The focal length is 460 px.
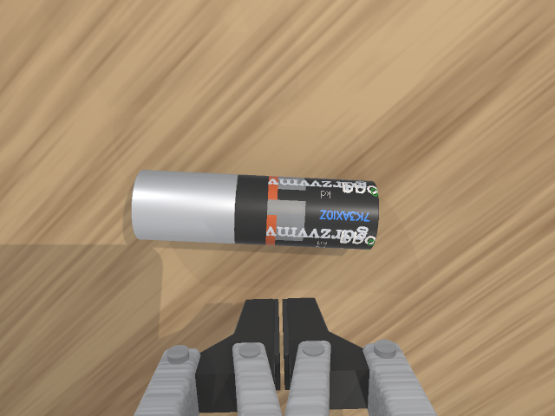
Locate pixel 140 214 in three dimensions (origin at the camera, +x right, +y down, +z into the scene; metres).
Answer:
(-0.038, 0.002, 0.129)

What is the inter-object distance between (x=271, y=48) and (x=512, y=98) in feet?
0.24

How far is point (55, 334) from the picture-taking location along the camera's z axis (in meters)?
0.17

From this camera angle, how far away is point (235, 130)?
0.14 m

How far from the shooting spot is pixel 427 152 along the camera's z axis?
0.14 meters

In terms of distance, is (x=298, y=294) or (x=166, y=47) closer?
(x=166, y=47)

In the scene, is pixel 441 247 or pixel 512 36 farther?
pixel 441 247

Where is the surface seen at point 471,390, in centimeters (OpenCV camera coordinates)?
(7.6, 7.2, 18.1)

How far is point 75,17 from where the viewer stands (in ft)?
0.42

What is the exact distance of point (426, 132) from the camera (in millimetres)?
142

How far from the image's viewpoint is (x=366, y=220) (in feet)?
0.43

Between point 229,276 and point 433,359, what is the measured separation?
0.276 ft

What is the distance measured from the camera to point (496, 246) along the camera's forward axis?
0.16m

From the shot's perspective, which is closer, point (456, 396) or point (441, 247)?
point (441, 247)

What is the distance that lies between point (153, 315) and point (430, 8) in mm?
134

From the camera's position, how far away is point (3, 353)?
17.3 cm

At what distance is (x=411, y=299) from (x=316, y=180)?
0.203 feet
